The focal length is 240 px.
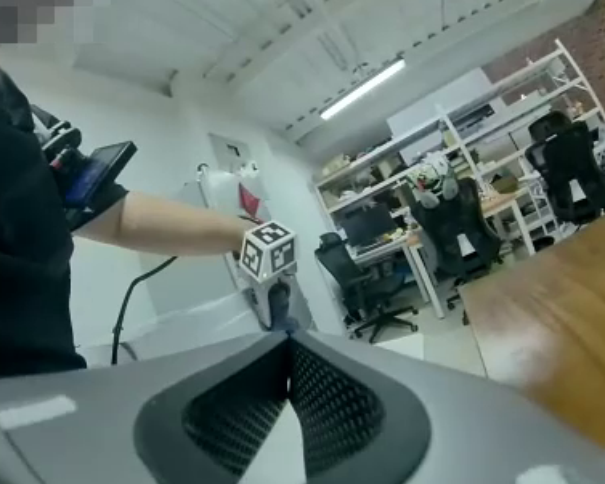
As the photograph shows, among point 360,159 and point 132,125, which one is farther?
point 360,159

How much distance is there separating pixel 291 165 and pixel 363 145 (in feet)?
5.17

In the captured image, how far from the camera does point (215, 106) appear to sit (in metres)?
1.70

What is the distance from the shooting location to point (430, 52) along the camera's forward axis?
2.22 m

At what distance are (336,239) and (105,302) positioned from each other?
6.065ft

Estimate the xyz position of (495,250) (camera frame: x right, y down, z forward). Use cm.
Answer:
(129.9, 8.2, 140.8)

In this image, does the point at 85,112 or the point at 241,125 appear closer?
the point at 85,112

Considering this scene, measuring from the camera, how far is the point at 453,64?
2355 millimetres

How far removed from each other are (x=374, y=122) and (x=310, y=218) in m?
1.70

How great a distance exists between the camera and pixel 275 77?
209.4cm

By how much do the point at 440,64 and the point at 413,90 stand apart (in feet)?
1.68

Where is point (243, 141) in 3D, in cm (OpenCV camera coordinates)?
(-48.4, -81.3, 184.3)

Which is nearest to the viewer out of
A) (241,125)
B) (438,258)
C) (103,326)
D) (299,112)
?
(103,326)

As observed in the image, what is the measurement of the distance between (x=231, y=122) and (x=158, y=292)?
147.0 cm

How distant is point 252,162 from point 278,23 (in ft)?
3.81

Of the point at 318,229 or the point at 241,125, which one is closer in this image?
the point at 241,125

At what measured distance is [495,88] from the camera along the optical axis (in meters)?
1.97

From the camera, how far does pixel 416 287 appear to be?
2.73 m

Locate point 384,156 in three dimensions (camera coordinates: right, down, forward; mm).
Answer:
(1038, -1070, 2863)

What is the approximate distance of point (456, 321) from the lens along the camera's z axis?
1.66m

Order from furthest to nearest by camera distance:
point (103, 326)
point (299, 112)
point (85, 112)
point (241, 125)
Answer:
point (299, 112) > point (241, 125) > point (85, 112) > point (103, 326)

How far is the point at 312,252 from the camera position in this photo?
2.51 metres

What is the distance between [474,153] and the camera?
2.23 metres
